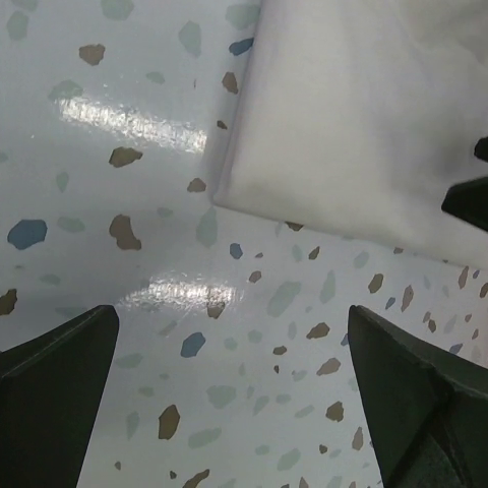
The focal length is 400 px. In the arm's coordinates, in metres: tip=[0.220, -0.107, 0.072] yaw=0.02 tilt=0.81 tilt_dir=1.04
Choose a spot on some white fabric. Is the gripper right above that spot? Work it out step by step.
White fabric: at (371, 97)
Going straight down, the gripper lands at: (173, 274)
Offset right in the image ≈ 0.104 m
Offset up in the image ≈ 0.093 m
Image right, in the arm's axes = (cos(yaw), sin(yaw)) = (cos(0.02), sin(0.02)) = (1.000, 0.020)
Image up, in the arm's axes = (-sin(yaw), cos(yaw)) = (-0.020, 1.000)
Move = offset right * image right + offset up * image up = 0.104 * (1.000, 0.020) + 0.093 * (-0.020, 1.000) = (0.102, 0.095) m
Goal = tip + move = (0.220, -0.107) + (0.102, 0.095) = (0.322, -0.012) m
Distance to move = sqrt(0.102^2 + 0.095^2) = 0.139 m
Lined up (within 0.02 m)? 0.139 >= 0.02, so no
